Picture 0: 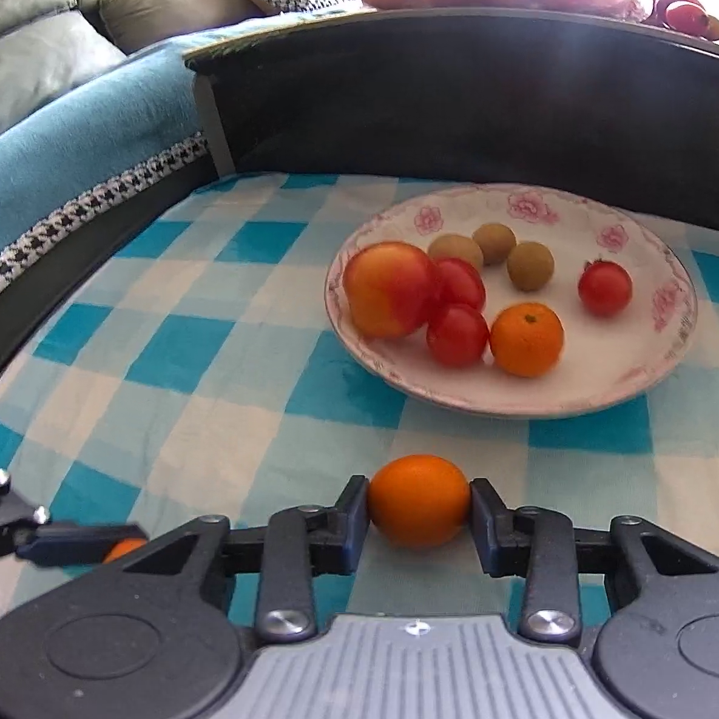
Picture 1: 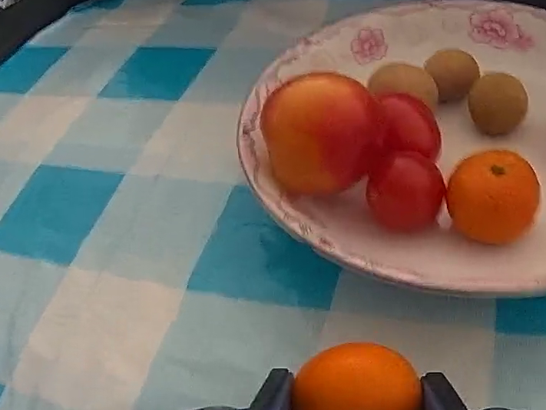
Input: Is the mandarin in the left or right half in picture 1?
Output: Right.
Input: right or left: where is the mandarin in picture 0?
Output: Right.
